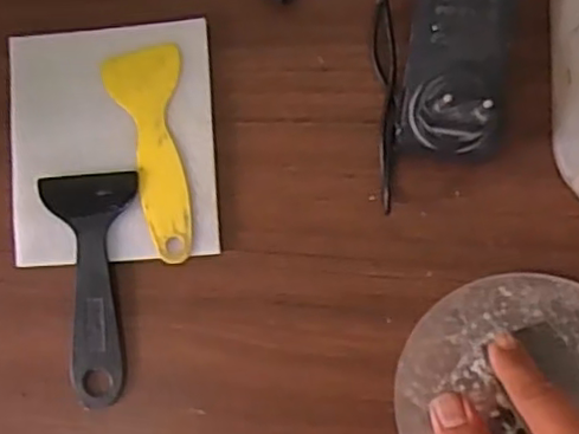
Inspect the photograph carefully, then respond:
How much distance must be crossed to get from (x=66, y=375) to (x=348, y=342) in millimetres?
162

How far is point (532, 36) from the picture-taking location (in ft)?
1.423

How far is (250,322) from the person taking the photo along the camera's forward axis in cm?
43.3

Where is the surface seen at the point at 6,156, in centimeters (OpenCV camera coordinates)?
(-16.6, -3.5, 43.4)

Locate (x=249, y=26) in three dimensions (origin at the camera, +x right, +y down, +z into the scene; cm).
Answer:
(-2.3, -11.0, 43.9)

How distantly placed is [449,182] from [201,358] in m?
0.169

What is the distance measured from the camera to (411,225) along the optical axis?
0.434 metres

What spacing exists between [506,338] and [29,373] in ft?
0.867

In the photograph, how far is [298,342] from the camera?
1.412 ft

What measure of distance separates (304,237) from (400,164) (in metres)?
0.066

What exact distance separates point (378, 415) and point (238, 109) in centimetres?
18.7

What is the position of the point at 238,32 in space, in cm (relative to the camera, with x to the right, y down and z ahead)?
(-2.9, -10.6, 43.9)

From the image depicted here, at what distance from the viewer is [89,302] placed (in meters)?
0.429

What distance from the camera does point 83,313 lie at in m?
0.429

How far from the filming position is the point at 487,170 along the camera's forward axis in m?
0.433

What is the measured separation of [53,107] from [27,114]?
1.6 cm

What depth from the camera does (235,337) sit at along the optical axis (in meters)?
0.433

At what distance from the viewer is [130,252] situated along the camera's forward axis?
0.433m
